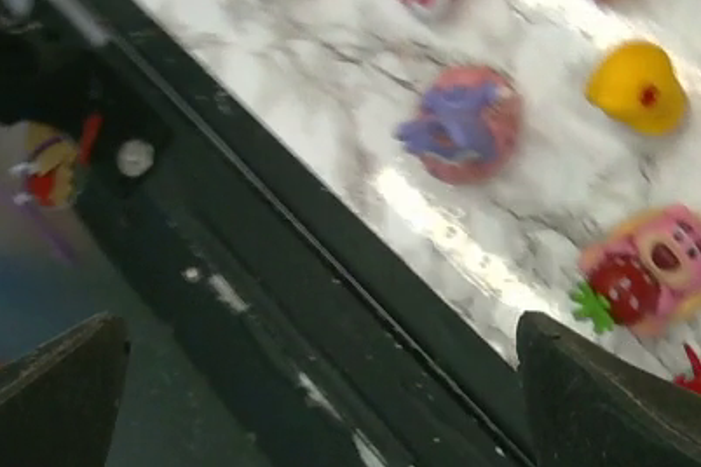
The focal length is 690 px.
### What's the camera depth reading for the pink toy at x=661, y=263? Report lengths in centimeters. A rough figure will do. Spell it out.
Thirty centimetres

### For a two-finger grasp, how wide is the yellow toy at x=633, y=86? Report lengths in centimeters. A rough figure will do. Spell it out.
Three centimetres

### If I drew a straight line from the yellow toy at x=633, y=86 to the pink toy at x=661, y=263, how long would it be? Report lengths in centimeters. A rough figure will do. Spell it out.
Eight centimetres

